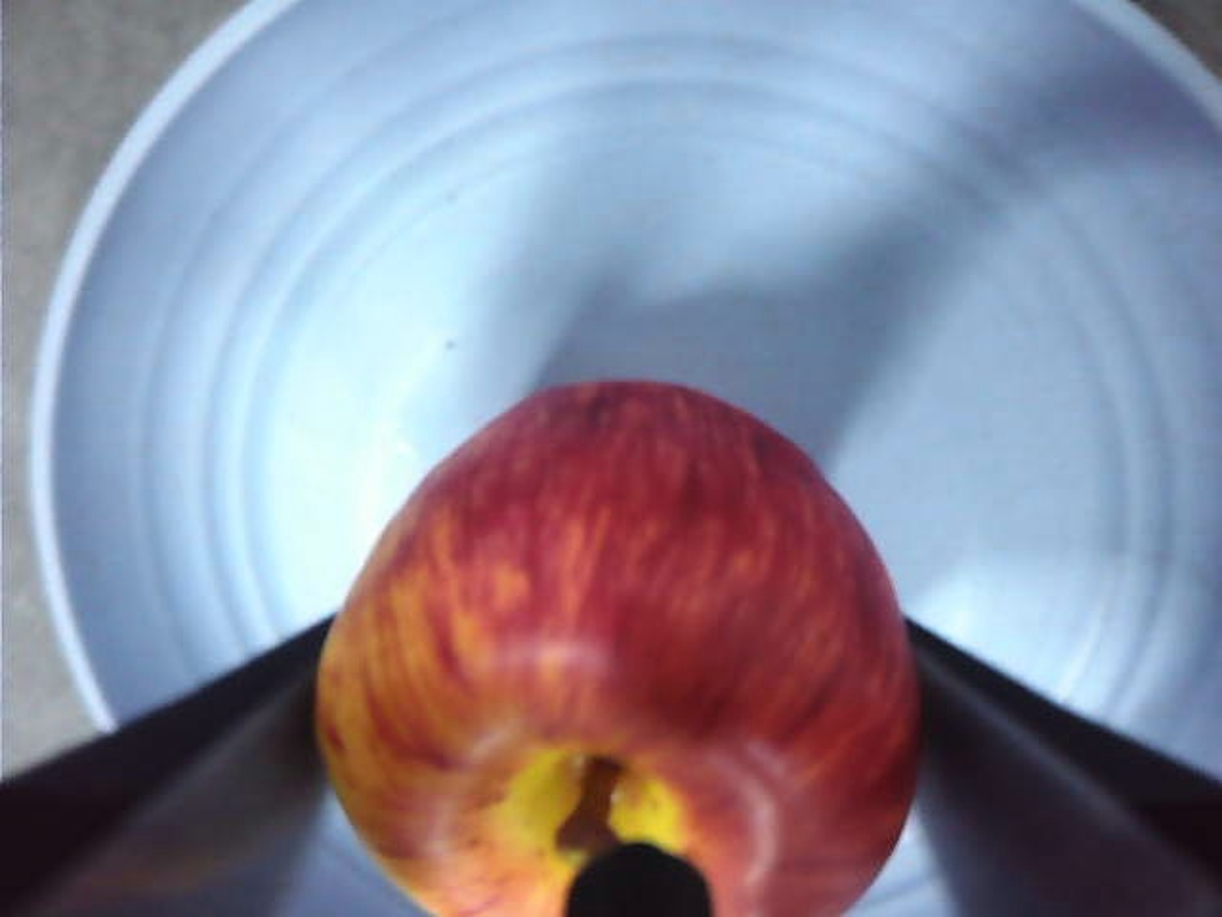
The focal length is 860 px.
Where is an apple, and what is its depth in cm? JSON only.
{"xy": [621, 629], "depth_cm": 7.9}
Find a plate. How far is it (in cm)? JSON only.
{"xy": [919, 230], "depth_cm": 13.2}
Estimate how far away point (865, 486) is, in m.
0.147
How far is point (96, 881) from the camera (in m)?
0.070
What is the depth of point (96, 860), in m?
0.070
